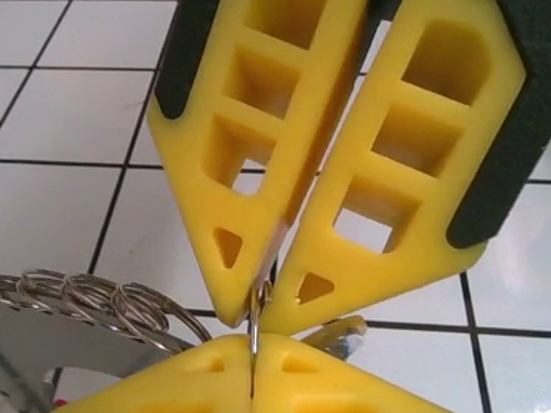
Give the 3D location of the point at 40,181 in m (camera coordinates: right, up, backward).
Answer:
(-0.149, 0.016, -0.364)

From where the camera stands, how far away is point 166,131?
0.304 ft

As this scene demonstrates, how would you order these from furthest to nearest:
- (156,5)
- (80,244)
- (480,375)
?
(156,5), (80,244), (480,375)

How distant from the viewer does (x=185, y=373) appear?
79 mm

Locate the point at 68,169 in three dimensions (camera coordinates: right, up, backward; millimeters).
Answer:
(-133, 24, -371)

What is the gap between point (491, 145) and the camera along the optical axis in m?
0.083

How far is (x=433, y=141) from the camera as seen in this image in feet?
0.295

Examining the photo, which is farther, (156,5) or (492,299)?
(156,5)

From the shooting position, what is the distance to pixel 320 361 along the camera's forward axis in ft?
0.273

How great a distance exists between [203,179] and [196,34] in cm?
2.3

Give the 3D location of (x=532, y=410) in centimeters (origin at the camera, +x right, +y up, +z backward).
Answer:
(11.4, -9.0, -27.4)

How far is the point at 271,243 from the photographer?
0.094 meters

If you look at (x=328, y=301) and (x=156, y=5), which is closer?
(x=328, y=301)

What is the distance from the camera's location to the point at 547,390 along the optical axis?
280 millimetres

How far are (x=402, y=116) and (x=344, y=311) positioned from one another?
0.031 meters

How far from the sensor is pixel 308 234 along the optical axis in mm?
91

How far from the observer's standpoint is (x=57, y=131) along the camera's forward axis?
393 millimetres

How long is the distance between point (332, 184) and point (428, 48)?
0.025 meters

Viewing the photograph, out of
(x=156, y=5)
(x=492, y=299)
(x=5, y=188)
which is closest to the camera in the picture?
(x=492, y=299)

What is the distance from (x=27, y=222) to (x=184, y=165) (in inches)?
11.21

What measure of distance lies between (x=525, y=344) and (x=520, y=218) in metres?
0.078

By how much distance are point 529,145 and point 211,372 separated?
0.054 metres

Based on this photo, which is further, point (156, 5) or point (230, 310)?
point (156, 5)
